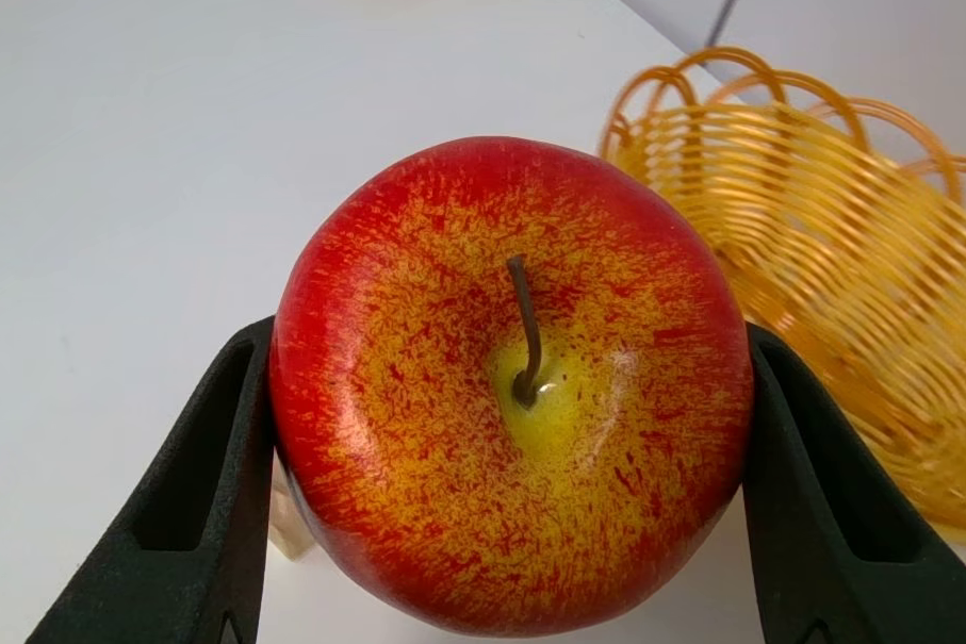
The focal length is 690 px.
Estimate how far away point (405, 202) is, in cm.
10.1
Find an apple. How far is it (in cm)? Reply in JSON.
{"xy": [509, 365], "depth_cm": 10.0}
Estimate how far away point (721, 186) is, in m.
0.251
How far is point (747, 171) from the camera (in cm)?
24.7
